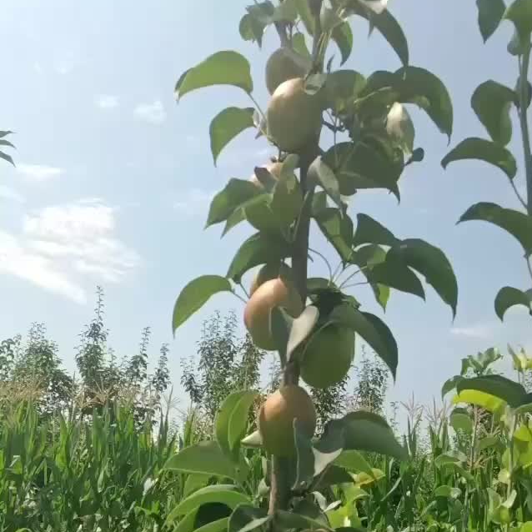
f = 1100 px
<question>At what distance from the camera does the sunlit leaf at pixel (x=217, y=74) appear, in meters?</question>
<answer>1.234 meters</answer>
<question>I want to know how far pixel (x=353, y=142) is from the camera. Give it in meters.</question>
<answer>1.141 meters</answer>
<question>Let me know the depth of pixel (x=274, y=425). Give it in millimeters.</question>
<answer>1075 millimeters</answer>
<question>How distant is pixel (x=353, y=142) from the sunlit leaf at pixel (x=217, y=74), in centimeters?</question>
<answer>20.0 centimeters</answer>
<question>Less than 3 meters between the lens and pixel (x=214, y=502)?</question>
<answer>yes</answer>
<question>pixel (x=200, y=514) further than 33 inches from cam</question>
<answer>yes</answer>
